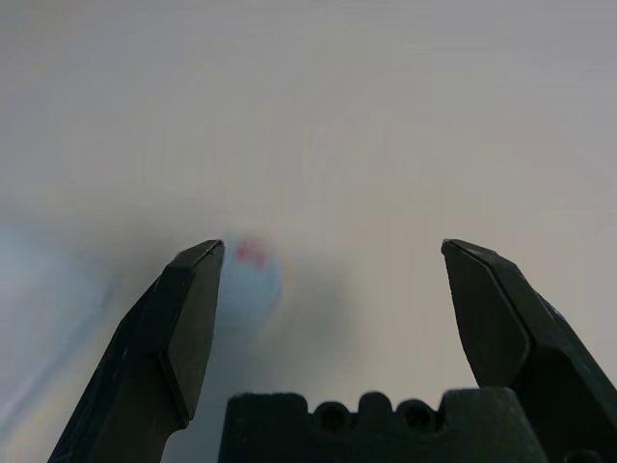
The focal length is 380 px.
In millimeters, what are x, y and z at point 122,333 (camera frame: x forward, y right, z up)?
(85, -41, -23)

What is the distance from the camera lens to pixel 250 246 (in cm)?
21.6

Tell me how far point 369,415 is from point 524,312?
0.045 metres

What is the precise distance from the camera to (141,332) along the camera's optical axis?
0.085 m

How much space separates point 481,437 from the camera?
5.7 centimetres

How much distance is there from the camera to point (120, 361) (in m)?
0.078

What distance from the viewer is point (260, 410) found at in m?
0.062

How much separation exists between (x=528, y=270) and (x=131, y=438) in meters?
0.203

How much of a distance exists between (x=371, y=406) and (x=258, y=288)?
0.143m

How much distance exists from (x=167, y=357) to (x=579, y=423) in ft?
0.267

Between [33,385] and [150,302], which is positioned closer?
[150,302]

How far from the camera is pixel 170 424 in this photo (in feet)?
0.299

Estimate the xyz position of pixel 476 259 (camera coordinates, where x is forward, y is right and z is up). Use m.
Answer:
(0.103, 0.047, -0.008)

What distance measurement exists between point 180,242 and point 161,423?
14.3 centimetres

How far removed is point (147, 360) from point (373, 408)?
0.049m

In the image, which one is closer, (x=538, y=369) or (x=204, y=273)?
(x=538, y=369)

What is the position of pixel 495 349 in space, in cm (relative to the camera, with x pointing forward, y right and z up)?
(9.0, 4.6, -2.8)

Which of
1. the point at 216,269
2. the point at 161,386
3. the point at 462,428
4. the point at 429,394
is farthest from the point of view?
the point at 429,394

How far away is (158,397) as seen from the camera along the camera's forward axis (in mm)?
86

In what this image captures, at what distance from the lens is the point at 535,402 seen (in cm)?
8.0

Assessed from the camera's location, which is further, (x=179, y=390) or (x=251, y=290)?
(x=251, y=290)

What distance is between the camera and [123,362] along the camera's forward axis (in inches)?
3.06

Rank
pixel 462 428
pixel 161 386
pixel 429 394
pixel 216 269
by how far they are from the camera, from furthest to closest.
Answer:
pixel 429 394
pixel 216 269
pixel 161 386
pixel 462 428
